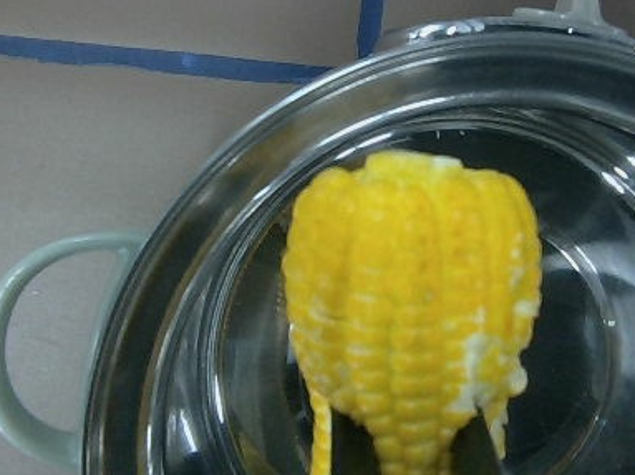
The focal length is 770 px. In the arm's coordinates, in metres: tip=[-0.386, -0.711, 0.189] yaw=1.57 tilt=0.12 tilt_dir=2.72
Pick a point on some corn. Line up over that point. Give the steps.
Corn: at (412, 257)
Going straight down, the gripper lands at: (404, 448)
Error right in the image ≈ 0.001 m
Error up in the image ≈ 0.042 m
Image right, in the arm's axes = (cos(yaw), sin(yaw)) = (cos(1.57), sin(1.57)) = (0.001, 1.000)
Image up, in the arm's axes = (-sin(yaw), cos(yaw)) = (-1.000, 0.001)
Move = error right × image right + error up × image up = 0.001 × (0.001, 1.000) + 0.042 × (-1.000, 0.001) = (-0.042, 0.001) m
Goal = tip + move = (-0.386, -0.711) + (-0.042, 0.001) = (-0.428, -0.710) m
Distance to move = √((-0.042)² + 0.001²) = 0.042 m
Lined up to begin with (within 0.02 m)? 0.042 ≥ 0.02, so no
